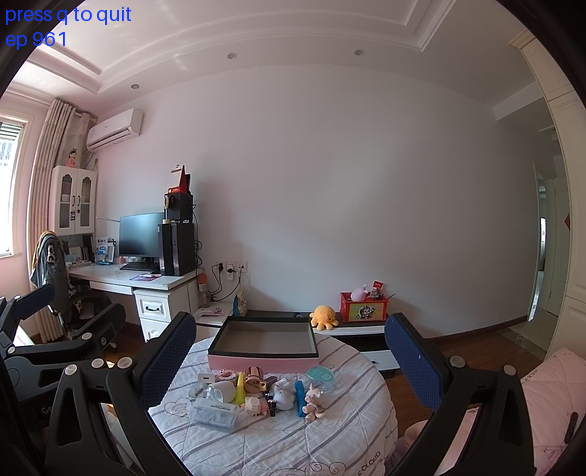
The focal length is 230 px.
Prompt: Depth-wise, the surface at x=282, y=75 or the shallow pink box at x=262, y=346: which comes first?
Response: shallow pink box at x=262, y=346

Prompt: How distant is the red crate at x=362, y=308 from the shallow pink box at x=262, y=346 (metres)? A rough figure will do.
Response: 1.1

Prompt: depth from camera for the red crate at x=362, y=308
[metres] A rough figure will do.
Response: 1.5

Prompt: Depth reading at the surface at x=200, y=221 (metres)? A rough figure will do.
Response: 1.7

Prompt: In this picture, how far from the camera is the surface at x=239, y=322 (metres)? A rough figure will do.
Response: 0.7

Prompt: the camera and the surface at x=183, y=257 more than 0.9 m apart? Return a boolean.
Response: True

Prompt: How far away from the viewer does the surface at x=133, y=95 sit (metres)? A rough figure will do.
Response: 1.6

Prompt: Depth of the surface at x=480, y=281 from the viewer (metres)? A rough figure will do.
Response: 1.6

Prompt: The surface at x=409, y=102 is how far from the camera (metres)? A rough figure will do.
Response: 1.5

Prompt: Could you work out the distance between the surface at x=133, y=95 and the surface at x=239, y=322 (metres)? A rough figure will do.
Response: 2.6

